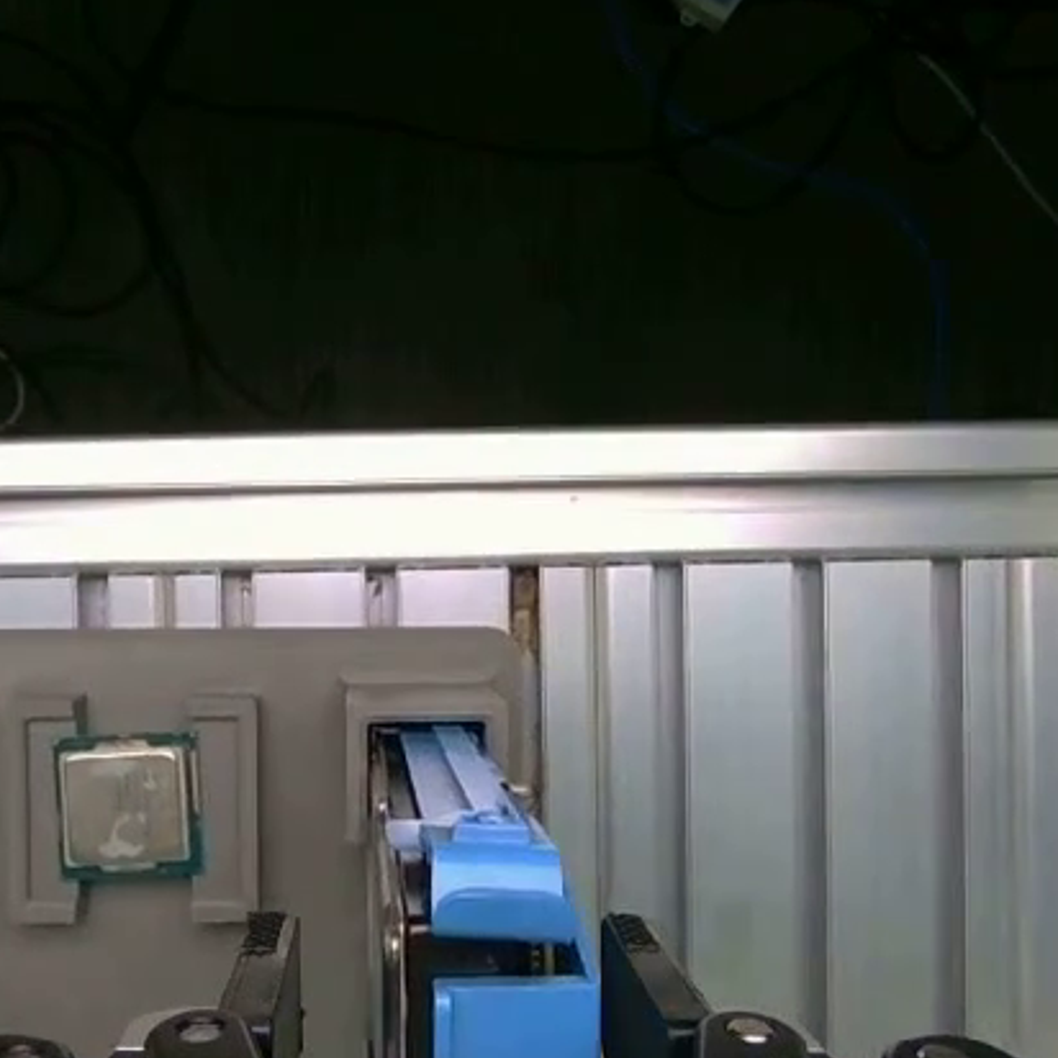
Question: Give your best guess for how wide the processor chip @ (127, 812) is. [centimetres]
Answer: 3.6 cm

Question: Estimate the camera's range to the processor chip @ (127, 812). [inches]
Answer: 10.3 in

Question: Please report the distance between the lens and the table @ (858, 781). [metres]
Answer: 0.286 m

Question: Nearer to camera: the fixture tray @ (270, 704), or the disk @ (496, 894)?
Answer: The disk

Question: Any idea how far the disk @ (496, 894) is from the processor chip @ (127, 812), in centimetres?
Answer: 15.5 cm

